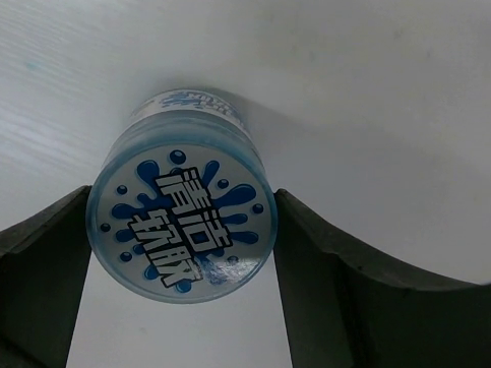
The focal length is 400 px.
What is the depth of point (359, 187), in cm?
22.0
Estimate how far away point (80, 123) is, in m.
0.204
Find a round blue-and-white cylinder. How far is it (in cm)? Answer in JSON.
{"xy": [181, 220], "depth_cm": 12.8}
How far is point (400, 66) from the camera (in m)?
0.196
